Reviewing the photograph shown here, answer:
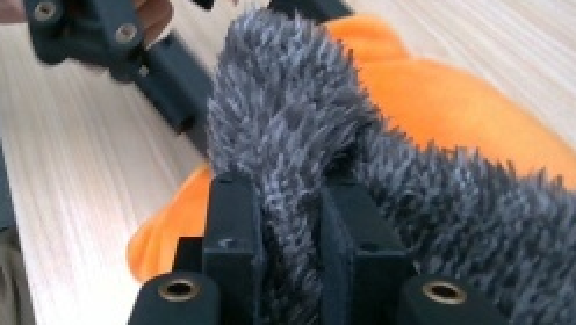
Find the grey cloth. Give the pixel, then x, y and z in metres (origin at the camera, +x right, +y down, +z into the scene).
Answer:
(286,126), at (-0.001, -0.007, 0.094)

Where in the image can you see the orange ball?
[458,107]

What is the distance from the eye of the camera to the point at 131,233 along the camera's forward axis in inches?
9.49

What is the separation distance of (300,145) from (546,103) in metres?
0.230

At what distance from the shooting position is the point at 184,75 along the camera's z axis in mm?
136

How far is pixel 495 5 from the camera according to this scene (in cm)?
33.3

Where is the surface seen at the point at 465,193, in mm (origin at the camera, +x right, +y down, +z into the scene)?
(31, 6, 92)

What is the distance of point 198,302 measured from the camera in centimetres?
6.2

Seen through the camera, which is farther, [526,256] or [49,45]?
[49,45]

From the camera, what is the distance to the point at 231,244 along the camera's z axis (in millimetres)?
71

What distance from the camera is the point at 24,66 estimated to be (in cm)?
32.8

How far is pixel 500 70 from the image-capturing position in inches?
11.69

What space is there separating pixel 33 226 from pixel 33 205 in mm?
14

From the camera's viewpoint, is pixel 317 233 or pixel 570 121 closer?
pixel 317 233

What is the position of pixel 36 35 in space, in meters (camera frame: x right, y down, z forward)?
(-0.069, -0.035, 0.132)

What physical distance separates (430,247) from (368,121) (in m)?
0.026

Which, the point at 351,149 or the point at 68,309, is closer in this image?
the point at 351,149

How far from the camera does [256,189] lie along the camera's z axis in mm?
90

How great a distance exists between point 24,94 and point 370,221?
0.302 meters
